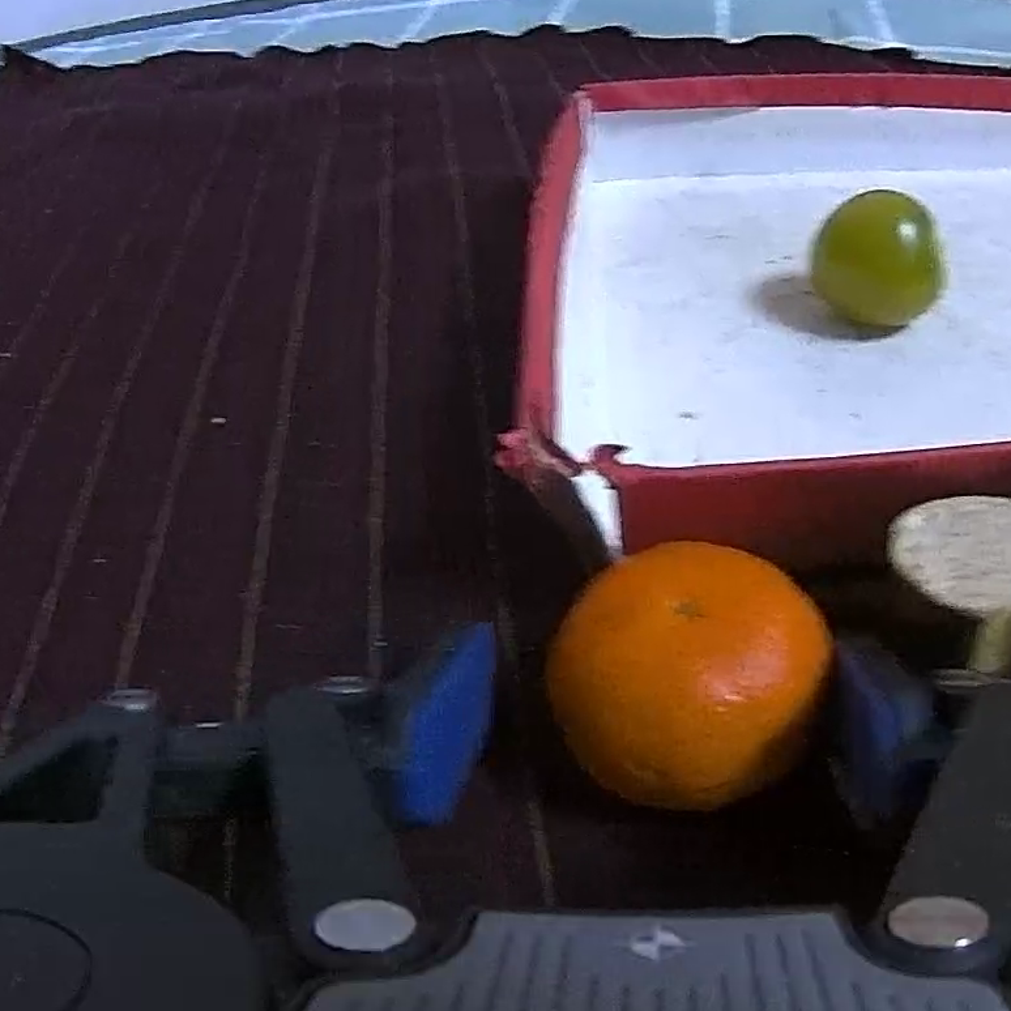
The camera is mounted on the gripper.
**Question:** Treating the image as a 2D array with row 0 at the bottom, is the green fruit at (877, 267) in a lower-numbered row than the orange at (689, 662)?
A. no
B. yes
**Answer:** A

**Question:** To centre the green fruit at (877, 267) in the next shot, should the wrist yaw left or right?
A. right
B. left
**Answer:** A

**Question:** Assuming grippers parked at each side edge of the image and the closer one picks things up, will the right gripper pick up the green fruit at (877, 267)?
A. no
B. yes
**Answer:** B

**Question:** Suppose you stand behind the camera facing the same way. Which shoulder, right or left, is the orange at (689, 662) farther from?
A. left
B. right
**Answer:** A

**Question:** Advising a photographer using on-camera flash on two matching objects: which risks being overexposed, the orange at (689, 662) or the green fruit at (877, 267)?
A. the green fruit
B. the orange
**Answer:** B

